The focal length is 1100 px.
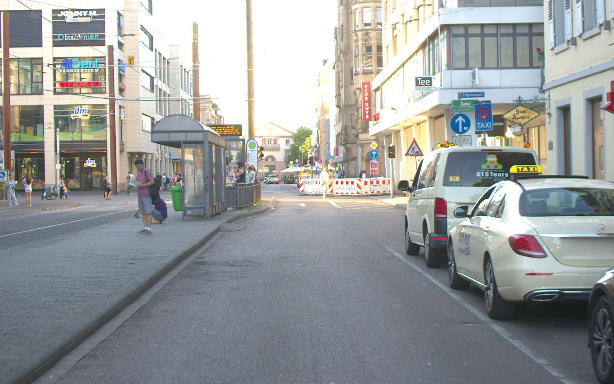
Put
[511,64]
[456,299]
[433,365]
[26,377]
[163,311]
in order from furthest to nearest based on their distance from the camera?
[511,64] > [456,299] > [163,311] > [433,365] > [26,377]

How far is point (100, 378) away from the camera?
822 cm

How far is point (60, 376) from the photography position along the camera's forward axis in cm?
824

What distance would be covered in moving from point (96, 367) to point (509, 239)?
4.57 m

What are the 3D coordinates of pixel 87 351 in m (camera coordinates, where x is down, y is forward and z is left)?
(1.38, 9.36, 1.86)

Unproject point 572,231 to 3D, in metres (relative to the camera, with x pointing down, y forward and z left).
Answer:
(0.41, 10.52, -2.57)

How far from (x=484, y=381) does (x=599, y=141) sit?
62.7 ft

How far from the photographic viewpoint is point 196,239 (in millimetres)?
22787

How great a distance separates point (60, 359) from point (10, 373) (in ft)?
3.02

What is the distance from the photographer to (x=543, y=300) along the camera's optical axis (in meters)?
10.5

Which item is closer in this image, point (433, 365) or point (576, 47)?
point (433, 365)

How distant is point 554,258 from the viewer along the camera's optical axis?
413 inches

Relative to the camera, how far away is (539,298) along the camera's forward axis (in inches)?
416

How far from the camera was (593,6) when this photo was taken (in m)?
26.1

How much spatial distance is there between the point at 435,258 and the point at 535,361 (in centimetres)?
871

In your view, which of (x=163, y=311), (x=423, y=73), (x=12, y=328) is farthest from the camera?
(x=423, y=73)

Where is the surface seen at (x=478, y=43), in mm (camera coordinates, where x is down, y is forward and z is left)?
(-5856, 44673, -7078)

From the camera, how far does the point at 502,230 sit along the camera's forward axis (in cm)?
1154

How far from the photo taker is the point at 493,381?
8.28m

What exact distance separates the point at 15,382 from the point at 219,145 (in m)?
24.8

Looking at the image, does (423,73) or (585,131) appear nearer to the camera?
(585,131)

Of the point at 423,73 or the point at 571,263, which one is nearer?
the point at 571,263

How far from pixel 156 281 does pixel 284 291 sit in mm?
1730
